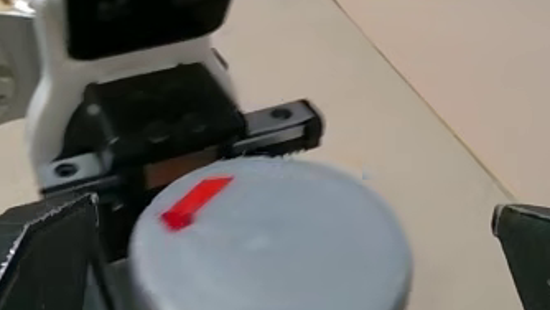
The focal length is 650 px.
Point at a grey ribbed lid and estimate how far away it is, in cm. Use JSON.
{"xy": [280, 292], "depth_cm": 10.4}
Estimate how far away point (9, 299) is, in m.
0.07
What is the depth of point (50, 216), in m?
0.09
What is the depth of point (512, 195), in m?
0.44
